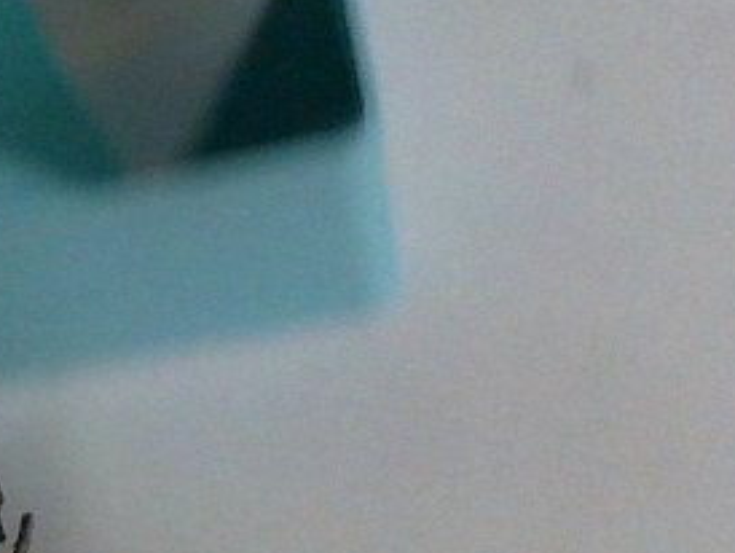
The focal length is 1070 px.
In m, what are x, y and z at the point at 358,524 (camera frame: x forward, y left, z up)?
(0.346, 0.003, -0.079)

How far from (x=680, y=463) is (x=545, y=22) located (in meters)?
0.195

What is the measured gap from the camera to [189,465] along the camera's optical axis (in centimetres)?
36.3

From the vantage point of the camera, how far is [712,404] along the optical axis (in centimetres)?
34.9

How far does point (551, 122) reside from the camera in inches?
16.43

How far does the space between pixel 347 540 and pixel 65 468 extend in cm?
10.2

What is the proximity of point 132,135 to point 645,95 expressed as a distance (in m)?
0.196

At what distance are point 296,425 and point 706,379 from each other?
136 millimetres

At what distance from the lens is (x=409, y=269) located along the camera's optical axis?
15.36 inches

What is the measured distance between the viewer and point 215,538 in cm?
35.0

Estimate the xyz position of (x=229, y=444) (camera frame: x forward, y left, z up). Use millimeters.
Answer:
(365, 47, -57)

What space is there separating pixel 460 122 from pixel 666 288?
10.6 centimetres

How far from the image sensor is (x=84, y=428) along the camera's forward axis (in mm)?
373

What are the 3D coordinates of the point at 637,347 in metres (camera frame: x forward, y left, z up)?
(0.363, -0.089, -0.024)

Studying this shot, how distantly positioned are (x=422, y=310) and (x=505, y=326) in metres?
0.030

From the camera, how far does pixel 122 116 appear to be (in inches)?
14.35

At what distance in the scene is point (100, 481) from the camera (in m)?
0.363

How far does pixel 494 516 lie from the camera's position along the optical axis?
341mm
